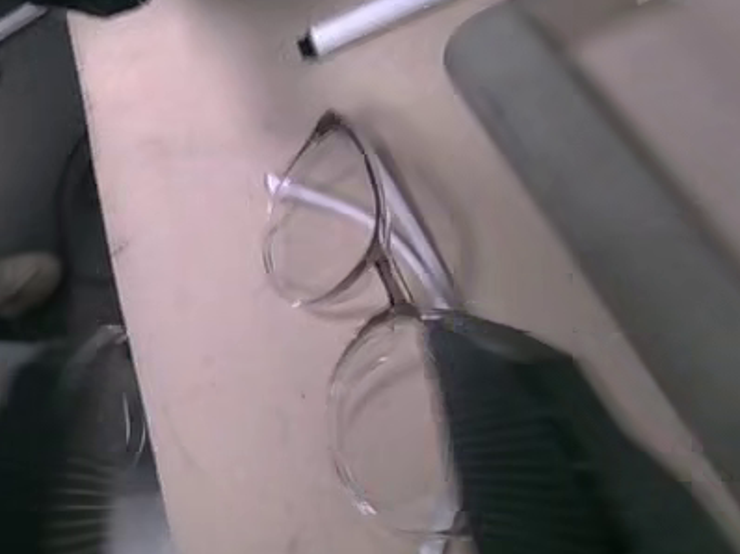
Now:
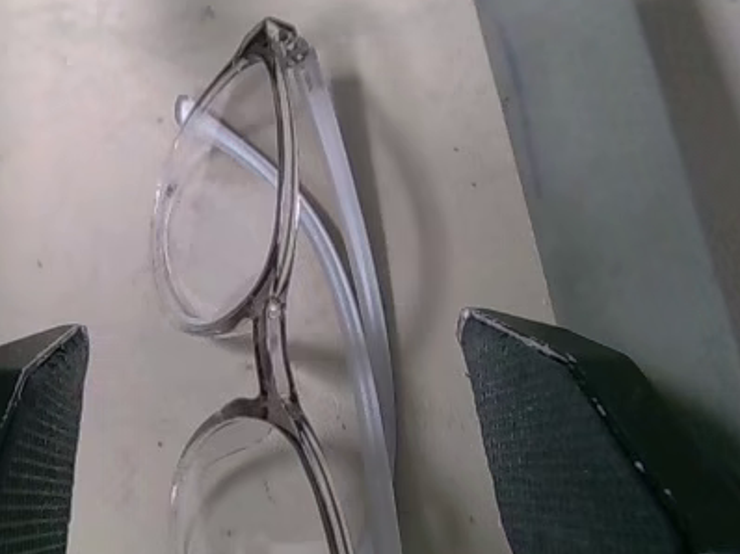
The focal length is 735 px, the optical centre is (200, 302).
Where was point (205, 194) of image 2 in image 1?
[296, 230]
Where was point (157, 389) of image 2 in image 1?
[291, 356]
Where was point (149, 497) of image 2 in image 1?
[302, 427]
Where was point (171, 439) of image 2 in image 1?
[311, 384]
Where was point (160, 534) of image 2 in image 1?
[317, 449]
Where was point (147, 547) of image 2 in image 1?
[309, 460]
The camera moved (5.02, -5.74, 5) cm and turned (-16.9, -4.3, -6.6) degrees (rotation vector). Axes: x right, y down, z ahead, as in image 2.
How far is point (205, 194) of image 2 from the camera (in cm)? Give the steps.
In image 1: (296, 230)
Lens distortion: small
Corrected for the turn = (296, 230) rotated by (16.9, 4.3, 6.6) degrees = (384, 12)
Disparity in y = 12 - 194 = -182 px
Pixels from centre = 12 - 302 = -290 px
Depth = (focal length * move down - pixels from centre * move ahead) / disparity = (735 * (-5.74) - (-290) * 5) / (-182) = (-4218.9 - (-1450)) / (-182) = -2768.9 / (-182) = 15.2 cm
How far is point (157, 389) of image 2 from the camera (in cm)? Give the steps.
In image 1: (291, 356)
Lens distortion: small
Corrected for the turn = (291, 356) rotated by (16.9, 4.3, 6.6) degrees = (356, 150)
Disparity in y = 150 - 389 = -239 px
Pixels from centre = 150 - 302 = -152 px
Depth = (focal length * move down - pixels from centre * move ahead) / disparity = (735 * (-5.74) - (-152) * 5) / (-239) = (-4218.9 - (-760)) / (-239) = -3458.9 / (-239) = 14.5 cm
